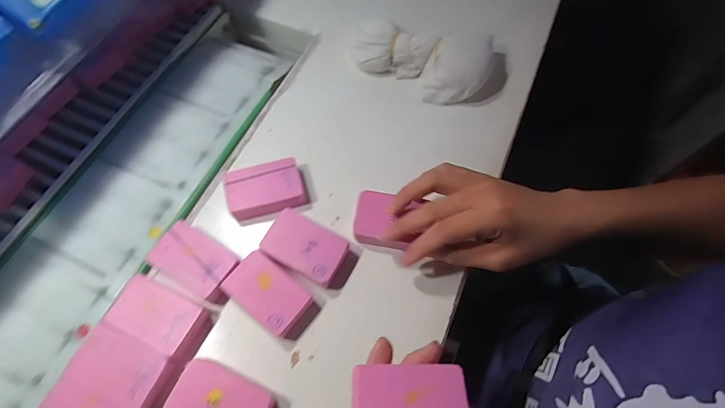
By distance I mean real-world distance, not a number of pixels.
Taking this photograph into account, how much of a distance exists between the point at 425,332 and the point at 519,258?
9.9 centimetres

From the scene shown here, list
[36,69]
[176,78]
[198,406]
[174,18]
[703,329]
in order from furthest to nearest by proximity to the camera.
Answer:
1. [174,18]
2. [176,78]
3. [36,69]
4. [198,406]
5. [703,329]

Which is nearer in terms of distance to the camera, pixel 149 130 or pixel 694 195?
pixel 694 195

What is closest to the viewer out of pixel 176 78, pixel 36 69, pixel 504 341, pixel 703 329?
pixel 703 329

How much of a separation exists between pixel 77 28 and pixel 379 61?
280 millimetres

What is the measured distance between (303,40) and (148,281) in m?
0.341

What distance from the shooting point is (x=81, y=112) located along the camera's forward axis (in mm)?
421

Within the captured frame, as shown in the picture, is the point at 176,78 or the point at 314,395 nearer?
the point at 314,395

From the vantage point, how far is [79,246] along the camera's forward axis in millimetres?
342

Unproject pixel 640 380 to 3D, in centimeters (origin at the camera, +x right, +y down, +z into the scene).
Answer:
(16.9, 10.8, 22.9)

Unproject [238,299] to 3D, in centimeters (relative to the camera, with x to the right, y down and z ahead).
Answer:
(-10.4, 8.0, 31.2)

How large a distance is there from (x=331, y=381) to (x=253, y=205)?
168mm

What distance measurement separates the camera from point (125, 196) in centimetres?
36.5

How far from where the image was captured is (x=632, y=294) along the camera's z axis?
1.550 ft

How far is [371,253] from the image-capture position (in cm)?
34.9

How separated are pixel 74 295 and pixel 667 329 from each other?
0.449m

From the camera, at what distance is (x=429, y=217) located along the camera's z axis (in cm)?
30.3

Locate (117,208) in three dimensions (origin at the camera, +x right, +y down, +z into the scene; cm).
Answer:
(-23.4, 0.5, 35.9)

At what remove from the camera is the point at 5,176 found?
365mm

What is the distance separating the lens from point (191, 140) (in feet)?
1.292

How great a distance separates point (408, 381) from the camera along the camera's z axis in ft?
0.742

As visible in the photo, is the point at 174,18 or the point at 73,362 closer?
the point at 73,362

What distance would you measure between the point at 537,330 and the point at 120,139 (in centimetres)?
48.1
